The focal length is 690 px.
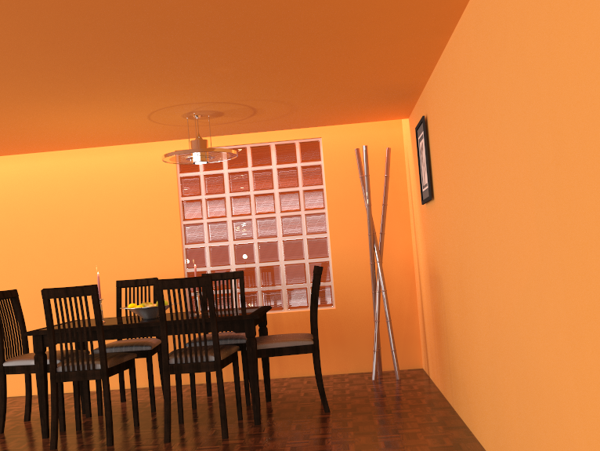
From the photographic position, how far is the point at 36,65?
9.26 ft

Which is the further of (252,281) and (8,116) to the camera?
(252,281)

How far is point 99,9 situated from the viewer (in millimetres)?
2283

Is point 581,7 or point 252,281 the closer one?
point 581,7

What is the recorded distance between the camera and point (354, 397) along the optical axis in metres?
4.13

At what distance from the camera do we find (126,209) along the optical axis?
5121mm

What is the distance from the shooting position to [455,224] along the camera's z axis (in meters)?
3.15

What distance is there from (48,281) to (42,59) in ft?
9.01

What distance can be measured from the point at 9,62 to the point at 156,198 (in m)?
2.40

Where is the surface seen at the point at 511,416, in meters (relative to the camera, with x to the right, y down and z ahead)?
(0.72, 0.65, 2.36)

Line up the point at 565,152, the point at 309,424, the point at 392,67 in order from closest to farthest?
the point at 565,152
the point at 392,67
the point at 309,424

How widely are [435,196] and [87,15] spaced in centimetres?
206

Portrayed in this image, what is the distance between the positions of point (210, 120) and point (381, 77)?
3.83 feet

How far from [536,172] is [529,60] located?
0.29m

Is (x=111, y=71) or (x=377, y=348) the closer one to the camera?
(x=111, y=71)

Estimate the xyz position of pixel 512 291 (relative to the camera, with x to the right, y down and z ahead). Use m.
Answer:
(0.67, 0.21, 2.20)

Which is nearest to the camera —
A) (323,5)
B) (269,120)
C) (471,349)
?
(323,5)

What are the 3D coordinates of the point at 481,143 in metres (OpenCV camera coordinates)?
(0.65, -0.29, 2.49)

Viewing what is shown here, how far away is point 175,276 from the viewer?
16.7 feet

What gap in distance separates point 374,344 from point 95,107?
2364 millimetres

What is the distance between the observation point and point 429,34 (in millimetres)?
2857

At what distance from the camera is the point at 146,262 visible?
5097 mm

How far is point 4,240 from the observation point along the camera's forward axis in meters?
5.16
